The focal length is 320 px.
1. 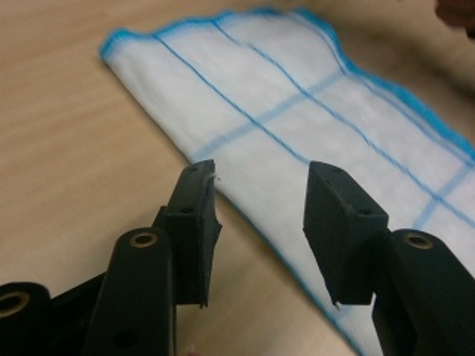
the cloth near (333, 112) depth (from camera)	8.0 in.
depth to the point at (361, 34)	10.2 in.
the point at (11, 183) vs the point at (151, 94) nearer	The point at (11, 183).
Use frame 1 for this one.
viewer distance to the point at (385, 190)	6.9 in.
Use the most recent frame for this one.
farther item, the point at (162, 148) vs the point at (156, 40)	The point at (156, 40).
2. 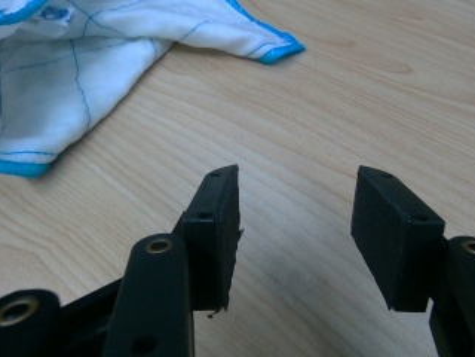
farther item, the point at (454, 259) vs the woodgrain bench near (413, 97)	The woodgrain bench near (413, 97).
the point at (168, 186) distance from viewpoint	6.2 in.
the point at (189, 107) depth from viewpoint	7.3 in.
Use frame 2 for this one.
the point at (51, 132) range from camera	6.5 in.
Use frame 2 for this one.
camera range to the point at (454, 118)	6.8 in.
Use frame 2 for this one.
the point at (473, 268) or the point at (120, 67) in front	The point at (473, 268).
